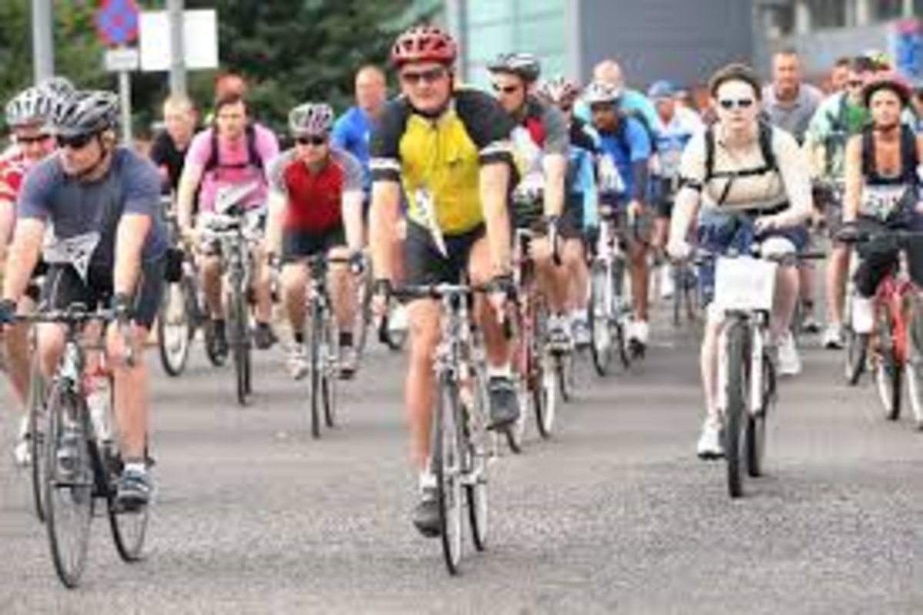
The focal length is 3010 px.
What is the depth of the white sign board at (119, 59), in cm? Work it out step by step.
Opposite edges: (103, 59), (139, 59)
Actual span ≈ 33.4 cm
Span in the image = 139 - 103 = 36 px
Distance = focal length · actual span / span in the image = 3010 · 33.4 / 36 = 2792.6 cm
